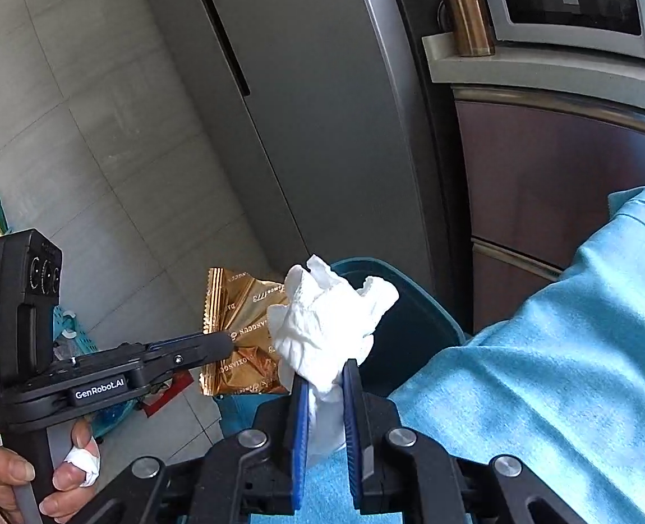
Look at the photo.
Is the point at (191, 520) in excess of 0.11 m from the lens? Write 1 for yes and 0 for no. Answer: 0
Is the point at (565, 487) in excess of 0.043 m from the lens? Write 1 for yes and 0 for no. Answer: 1
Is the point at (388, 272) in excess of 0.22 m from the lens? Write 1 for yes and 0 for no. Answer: 1
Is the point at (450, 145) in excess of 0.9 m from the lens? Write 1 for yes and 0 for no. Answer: 0
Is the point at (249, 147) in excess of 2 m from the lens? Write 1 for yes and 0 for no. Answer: 0
